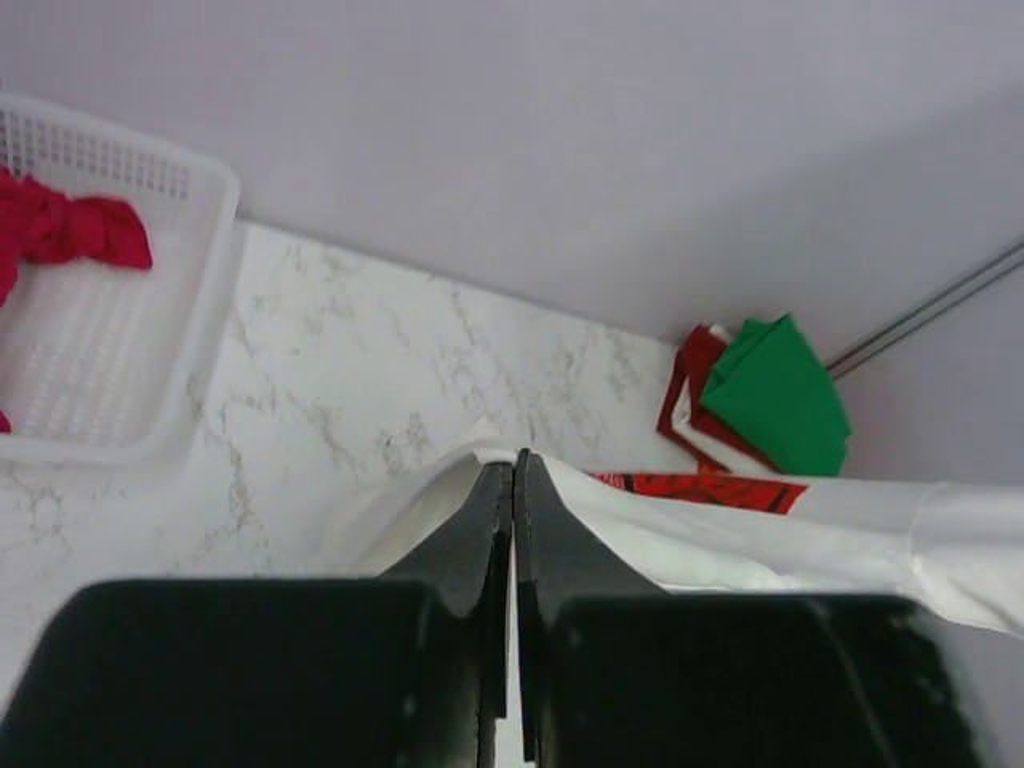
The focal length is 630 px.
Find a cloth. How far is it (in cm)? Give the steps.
Location: (770, 388)
Opposite edges: (728, 346), (844, 440)
Span in the image = sqrt((844 - 728)^2 + (440 - 346)^2) = 149 px
Actual span: about 21.0 cm
Distance = focal length * actual span / span in the image = 630 * 21.0 / 149 = 88.8 cm
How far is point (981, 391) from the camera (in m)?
0.869
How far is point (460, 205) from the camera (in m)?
0.758
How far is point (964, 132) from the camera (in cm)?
70.0
